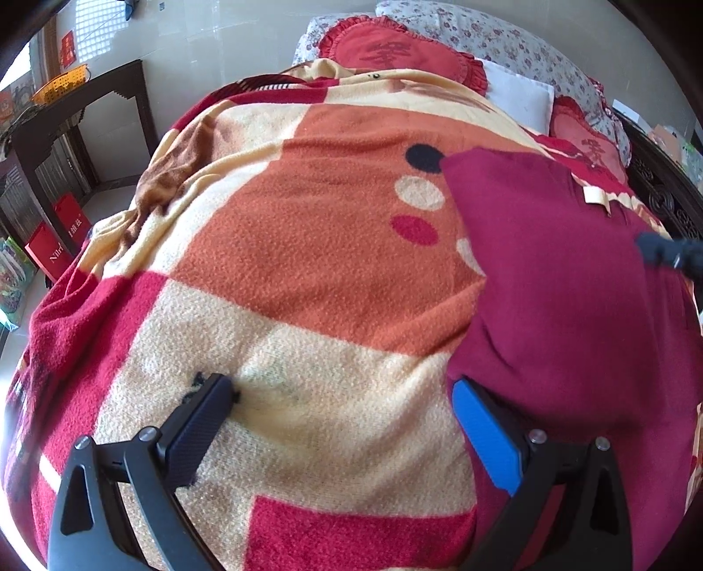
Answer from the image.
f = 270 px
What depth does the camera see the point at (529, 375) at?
Looks like 0.086 metres.
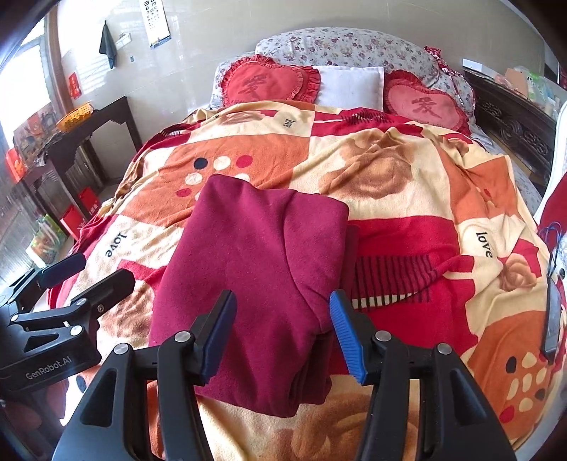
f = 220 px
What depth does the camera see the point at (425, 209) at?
Looks like 0.271 metres.
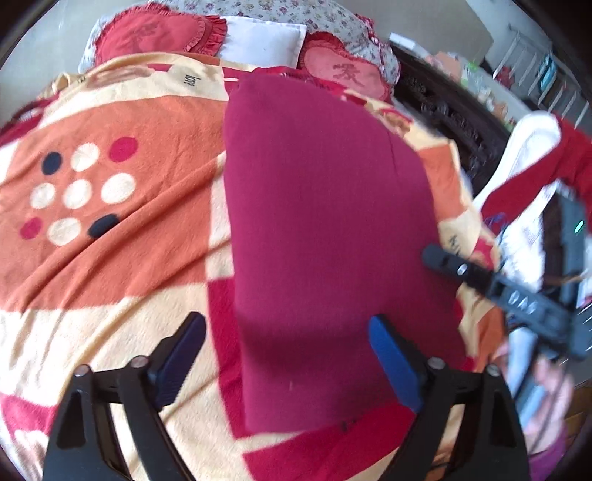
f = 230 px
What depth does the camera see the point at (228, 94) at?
Looks like 0.244 metres.
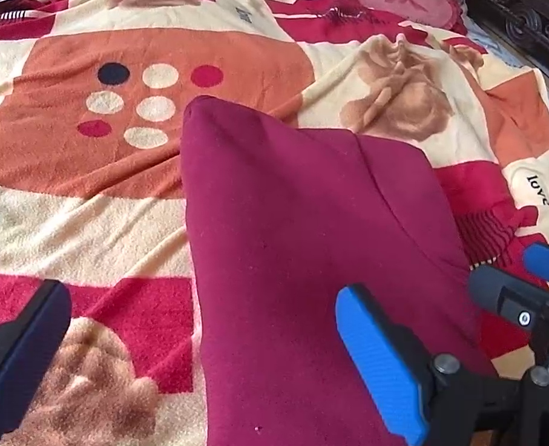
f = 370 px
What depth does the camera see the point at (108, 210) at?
Looks like 0.265 metres.
